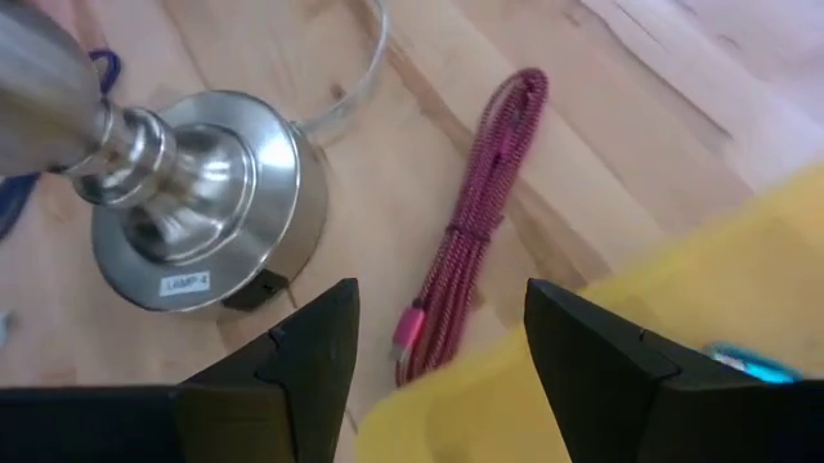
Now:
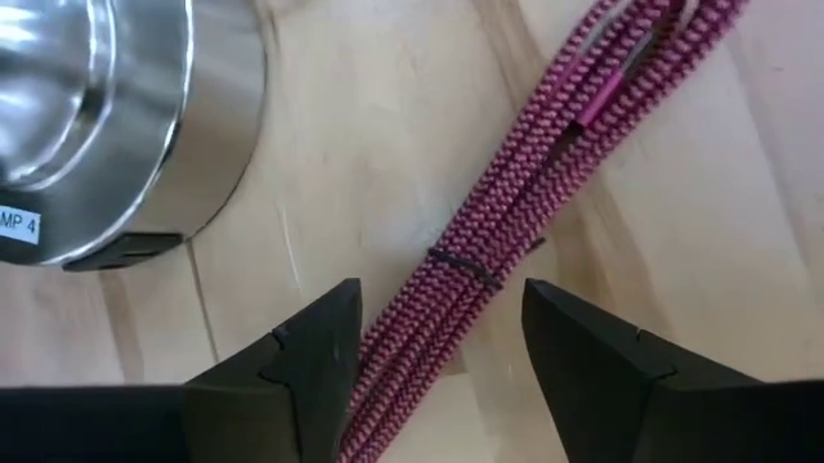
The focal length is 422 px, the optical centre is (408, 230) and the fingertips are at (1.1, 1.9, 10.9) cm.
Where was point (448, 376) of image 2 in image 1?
[475, 307]
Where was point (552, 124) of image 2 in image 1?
[487, 156]
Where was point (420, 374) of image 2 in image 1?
[458, 310]
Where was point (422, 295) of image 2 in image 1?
[450, 252]
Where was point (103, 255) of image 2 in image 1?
[247, 292]
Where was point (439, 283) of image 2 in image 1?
[456, 244]
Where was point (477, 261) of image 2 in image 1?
[472, 228]
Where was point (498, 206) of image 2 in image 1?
[474, 197]
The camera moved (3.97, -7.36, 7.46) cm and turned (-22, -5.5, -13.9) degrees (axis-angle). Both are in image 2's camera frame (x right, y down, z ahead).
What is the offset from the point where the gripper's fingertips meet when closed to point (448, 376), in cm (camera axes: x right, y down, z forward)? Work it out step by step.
Same point in image 1: (475, 307)
Lens distortion: small
Without the rotation = (475, 307) rotated by (22, 5.5, 13.9) degrees = (516, 164)
Disparity in y = 164 - 376 = -212 px
Pixels from centre = 164 - 230 = -66 px
Depth = (focal length * move down - pixels from centre * move ahead) / disparity = (422 * (-7.36) - (-66) * 7.46) / (-212) = (-3105.92 - (-492.36)) / (-212) = -2613.56 / (-212) = 12.3 cm
Right of the camera = (x - centre x) * depth / focal length = (448 - 408) * 12.3 / 422 = 1.2 cm
Down from the camera = (y - centre y) * depth / focal length = (376 - 230) * 12.3 / 422 = 4.3 cm
From the fingertips = (right, down, depth) - fingertips = (1.2, 4.3, 12.3) - (1.1, 1.9, 10.9) = (0.1, 2.4, 1.4) cm
Between the fingers? no
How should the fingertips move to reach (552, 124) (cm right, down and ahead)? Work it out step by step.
Same point in image 1: (487, 156)
Lens distortion: small
Without the rotation = (487, 156) rotated by (22, 5.5, 13.9) degrees = (586, -4)
Disparity in y = -4 - 124 = -128 px
Pixels from centre = -4 - 230 = -234 px
Depth = (focal length * move down - pixels from centre * move ahead) / disparity = (422 * (-7.36) - (-234) * 7.46) / (-128) = (-3105.92 - (-1745.64)) / (-128) = -1360.28 / (-128) = 10.6 cm
Right of the camera = (x - centre x) * depth / focal length = (552 - 408) * 10.6 / 422 = 3.6 cm
Down from the camera = (y - centre y) * depth / focal length = (124 - 230) * 10.6 / 422 = -2.7 cm
From the fingertips = (right, down, depth) - fingertips = (3.6, -2.7, 10.6) - (1.1, 1.9, 10.9) = (2.5, -4.6, -0.3) cm
Between the fingers? no
